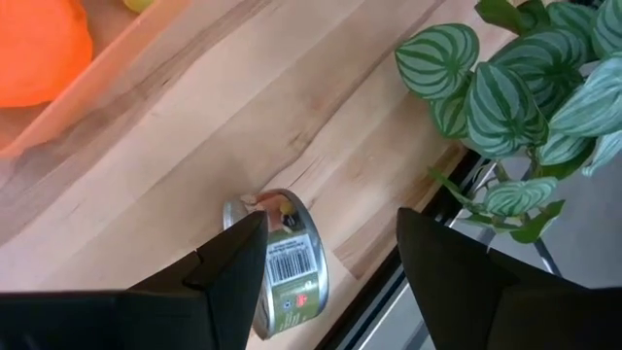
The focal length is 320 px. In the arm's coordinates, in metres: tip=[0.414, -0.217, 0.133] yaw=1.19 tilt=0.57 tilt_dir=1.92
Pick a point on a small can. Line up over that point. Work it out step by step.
Small can: at (283, 269)
Spot straight below the gripper: (273, 210)
Gap right in the image ≈ 0.001 m
Gap up in the image ≈ -0.029 m
Image right, in the arm's axes = (cos(yaw), sin(yaw)) = (cos(1.19), sin(1.19)) = (0.372, 0.928)
Image up, in the arm's axes = (-sin(yaw), cos(yaw)) = (-0.928, 0.372)
Move = gap right × image right + gap up × image up = 0.001 × (0.372, 0.928) + (-0.029) × (-0.928, 0.372) = (0.027, -0.010) m
New position = tip + move = (0.414, -0.217) + (0.027, -0.010) = (0.441, -0.227) m
Distance to move = √(0.027² + (-0.010)²) = 0.029 m
Lined up to begin with (within 0.02 m)? 0.029 ≥ 0.02, so no
